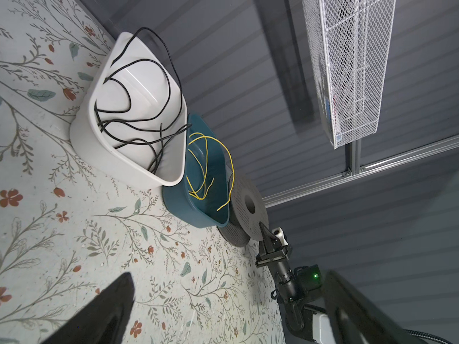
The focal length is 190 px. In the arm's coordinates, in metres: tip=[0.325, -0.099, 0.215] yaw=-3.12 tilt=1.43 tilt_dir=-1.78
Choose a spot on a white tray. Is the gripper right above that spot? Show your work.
White tray: at (124, 162)
Going straight down, the gripper lands at: (18, 335)
Error right in the picture ≈ -0.019 m (as if seen from straight overhead; perspective puts the point's pixel right of the landing spot)
Error up in the picture ≈ 0.151 m
Picture right, in the arm's axes = (cos(yaw), sin(yaw)) = (cos(-3.12), sin(-3.12)) = (-1.000, -0.022)
Picture up, in the arm's axes = (-sin(yaw), cos(yaw)) = (0.022, -1.000)
Move = error right * picture right + error up * picture up = -0.019 * (-1.000, -0.022) + 0.151 * (0.022, -1.000) = (0.022, -0.151) m
New position = tip + move = (0.325, -0.099) + (0.022, -0.151) = (0.347, -0.250) m
Length of the move = sqrt(0.022^2 + (-0.151)^2) = 0.153 m
Lined up (within 0.02 m)? 0.153 >= 0.02, so no
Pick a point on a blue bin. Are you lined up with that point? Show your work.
Blue bin: at (196, 211)
Going straight down, the gripper lands at: (18, 335)
Error right in the picture ≈ 0.128 m
Error up in the picture ≈ 0.175 m
Picture right, in the arm's axes = (cos(yaw), sin(yaw)) = (cos(-3.12), sin(-3.12)) = (-1.000, -0.022)
Picture up, in the arm's axes = (-sin(yaw), cos(yaw)) = (0.022, -1.000)
Move = error right * picture right + error up * picture up = 0.128 * (-1.000, -0.022) + 0.175 * (0.022, -1.000) = (-0.124, -0.178) m
New position = tip + move = (0.325, -0.099) + (-0.124, -0.178) = (0.201, -0.277) m
Length of the move = sqrt((-0.124)^2 + (-0.178)^2) = 0.217 m
Lined up (within 0.02 m)? 0.217 >= 0.02, so no
